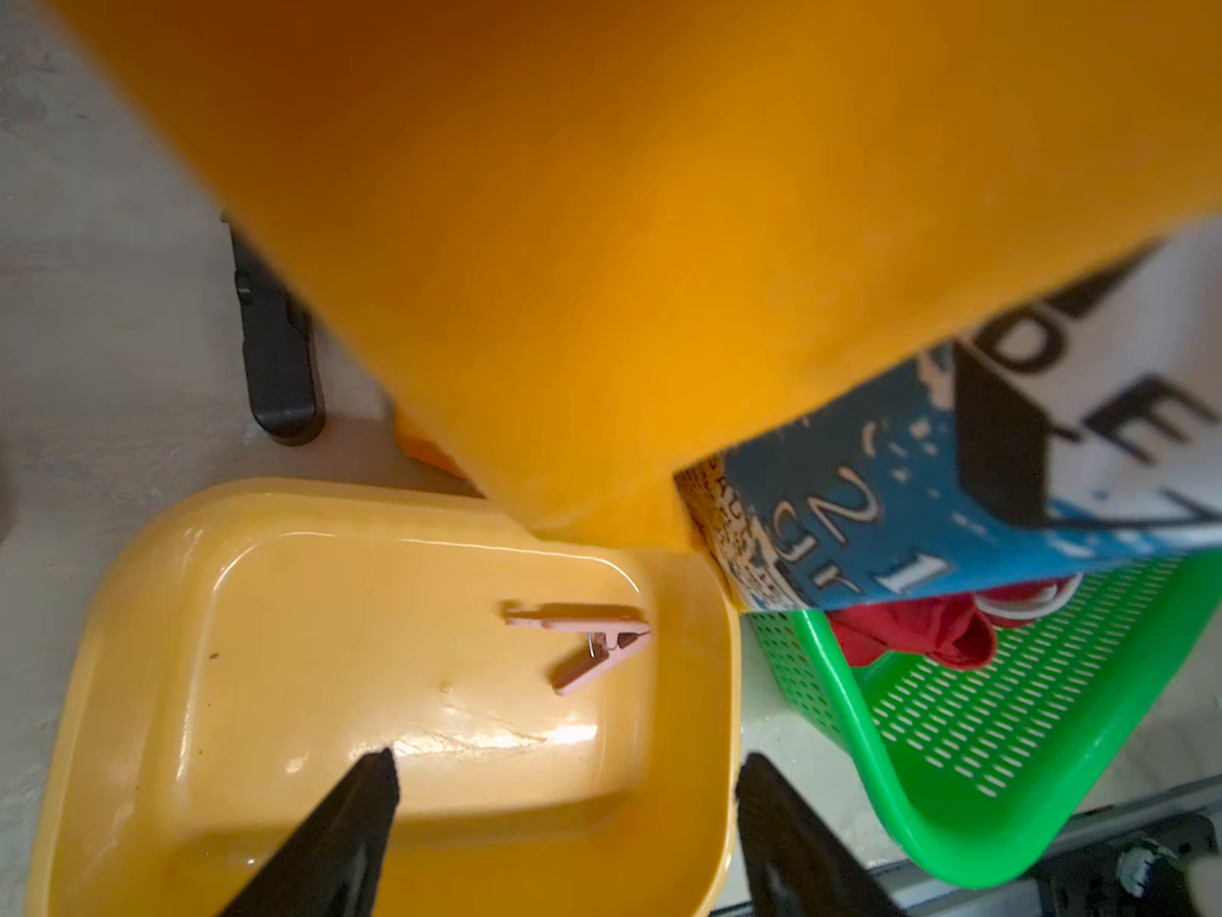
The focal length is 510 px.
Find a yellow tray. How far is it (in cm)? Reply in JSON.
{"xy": [305, 636], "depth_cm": 22.6}
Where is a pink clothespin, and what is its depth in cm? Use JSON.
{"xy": [618, 646], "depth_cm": 25.4}
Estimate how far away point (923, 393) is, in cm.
7.2
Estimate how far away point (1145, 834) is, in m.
0.35
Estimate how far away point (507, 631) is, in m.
0.25
